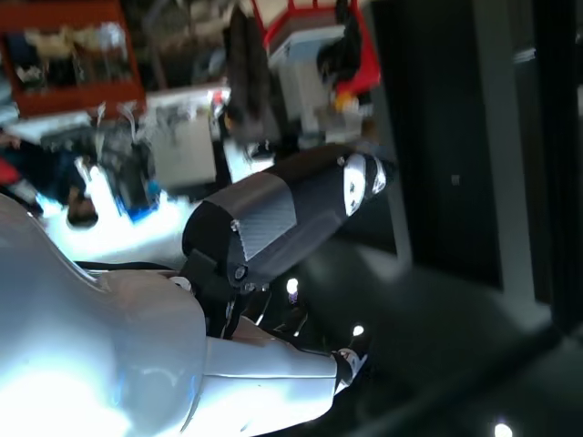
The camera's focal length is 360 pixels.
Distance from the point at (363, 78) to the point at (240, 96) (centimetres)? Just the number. 78.3
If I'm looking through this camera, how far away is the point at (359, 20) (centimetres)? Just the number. 197.6
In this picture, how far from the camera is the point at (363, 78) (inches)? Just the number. 84.0
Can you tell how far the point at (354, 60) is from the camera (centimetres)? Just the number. 202.0
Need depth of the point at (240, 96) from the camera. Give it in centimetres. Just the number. 229.4
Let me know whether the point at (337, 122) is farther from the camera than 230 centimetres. yep
